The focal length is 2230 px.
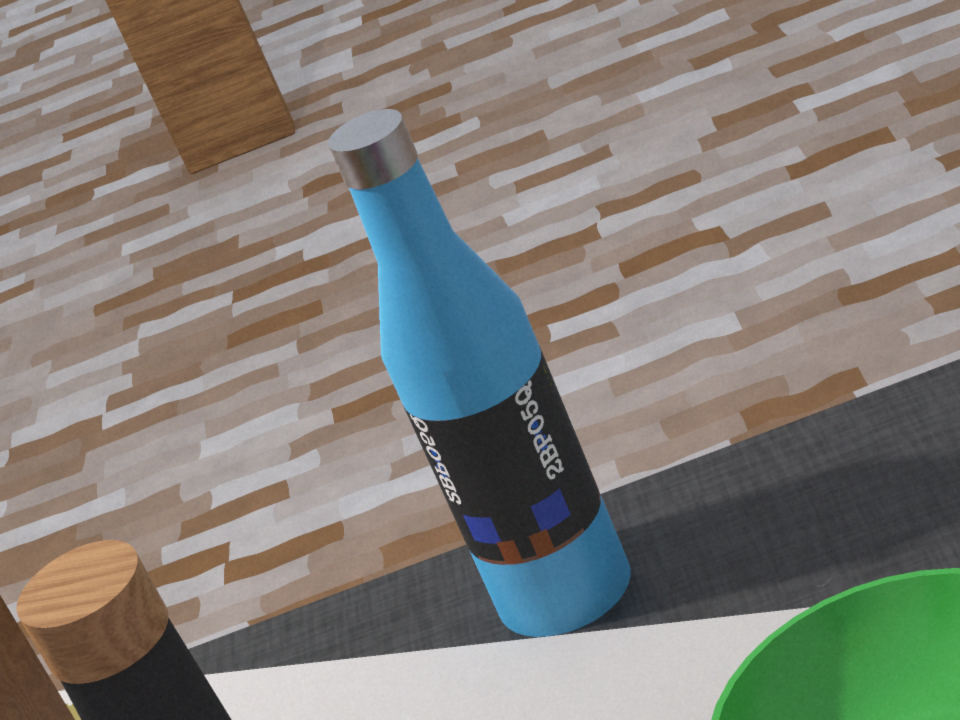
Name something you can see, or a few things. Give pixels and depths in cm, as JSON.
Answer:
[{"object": "bottle", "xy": [480, 397], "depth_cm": 86.9}]

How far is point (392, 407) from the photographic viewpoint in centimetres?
274.4

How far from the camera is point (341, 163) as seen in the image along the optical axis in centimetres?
83.8

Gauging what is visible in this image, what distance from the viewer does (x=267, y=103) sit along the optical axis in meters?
3.53

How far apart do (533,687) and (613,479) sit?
5.064 feet

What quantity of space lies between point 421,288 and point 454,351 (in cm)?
2.8

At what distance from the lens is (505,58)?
3516 mm

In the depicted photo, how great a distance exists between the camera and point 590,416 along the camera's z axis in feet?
8.42

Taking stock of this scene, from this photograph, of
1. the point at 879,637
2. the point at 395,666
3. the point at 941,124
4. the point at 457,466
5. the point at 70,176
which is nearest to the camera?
the point at 879,637

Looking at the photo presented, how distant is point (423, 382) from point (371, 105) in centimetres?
271.9

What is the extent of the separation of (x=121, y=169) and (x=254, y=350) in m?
0.82

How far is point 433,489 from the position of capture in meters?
2.56

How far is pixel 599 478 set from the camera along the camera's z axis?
245.6cm

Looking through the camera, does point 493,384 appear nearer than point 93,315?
Yes

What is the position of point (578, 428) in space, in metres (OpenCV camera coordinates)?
(0.113, 0.079, 2.555)

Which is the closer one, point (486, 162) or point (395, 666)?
point (395, 666)

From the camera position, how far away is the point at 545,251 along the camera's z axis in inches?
115.65

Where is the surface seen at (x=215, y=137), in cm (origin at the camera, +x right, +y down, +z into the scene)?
(-42.1, -35.4, 354.9)
